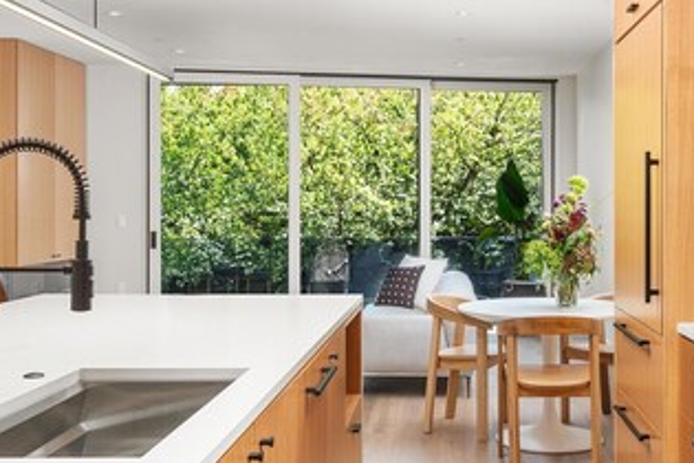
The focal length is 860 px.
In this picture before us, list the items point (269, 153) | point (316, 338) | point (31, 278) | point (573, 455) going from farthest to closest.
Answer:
point (269, 153) → point (31, 278) → point (573, 455) → point (316, 338)

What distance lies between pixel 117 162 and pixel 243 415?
649 centimetres

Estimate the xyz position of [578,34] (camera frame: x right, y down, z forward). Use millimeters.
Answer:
(1656, -1412, 6000)

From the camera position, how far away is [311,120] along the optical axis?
24.9 ft

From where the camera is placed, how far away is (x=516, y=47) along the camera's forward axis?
6526mm

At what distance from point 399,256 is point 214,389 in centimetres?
577

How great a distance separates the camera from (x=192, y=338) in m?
2.31

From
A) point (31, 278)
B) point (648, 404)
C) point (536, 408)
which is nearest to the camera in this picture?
point (648, 404)

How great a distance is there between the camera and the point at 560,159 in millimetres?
7767

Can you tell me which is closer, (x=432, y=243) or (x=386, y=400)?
(x=386, y=400)

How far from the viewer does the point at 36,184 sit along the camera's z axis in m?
7.00

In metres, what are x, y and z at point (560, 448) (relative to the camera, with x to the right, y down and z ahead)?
(1.08, 1.09, 4.24)

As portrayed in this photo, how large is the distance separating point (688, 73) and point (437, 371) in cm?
268

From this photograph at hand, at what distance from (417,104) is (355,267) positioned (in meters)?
1.55

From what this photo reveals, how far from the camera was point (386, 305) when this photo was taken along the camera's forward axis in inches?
250

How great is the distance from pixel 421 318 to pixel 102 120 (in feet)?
11.8

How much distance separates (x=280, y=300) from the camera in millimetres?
3250

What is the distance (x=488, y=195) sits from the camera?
25.2ft

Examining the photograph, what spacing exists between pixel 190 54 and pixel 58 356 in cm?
551

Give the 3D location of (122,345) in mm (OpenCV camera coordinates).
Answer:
(-549, 281, 2219)

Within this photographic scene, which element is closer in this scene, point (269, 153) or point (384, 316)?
point (384, 316)

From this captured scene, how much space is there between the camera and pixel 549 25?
5.76m

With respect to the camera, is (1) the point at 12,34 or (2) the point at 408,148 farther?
(2) the point at 408,148
